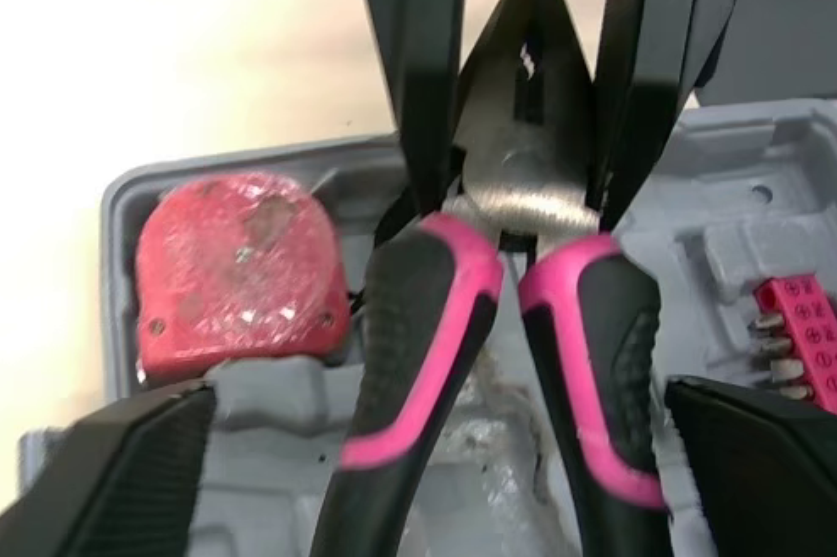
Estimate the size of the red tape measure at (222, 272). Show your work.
True span ~ 5.9 cm
Edge pixels: (136, 287), (340, 254)
Span in the image = sqrt((340 - 136)**2 + (287 - 254)**2) = 207 px
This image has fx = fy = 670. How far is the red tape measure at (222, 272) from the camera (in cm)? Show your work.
Distance from the camera = focal length * true span / span in the image = 670 * 5.9 / 207 = 19.1 cm
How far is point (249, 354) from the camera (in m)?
0.187
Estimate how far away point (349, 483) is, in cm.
9.4
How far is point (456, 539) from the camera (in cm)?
18.1
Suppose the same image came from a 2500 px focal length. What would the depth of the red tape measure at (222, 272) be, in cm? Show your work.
Distance from the camera = focal length * true span / span in the image = 2500 * 5.9 / 207 = 71.3 cm
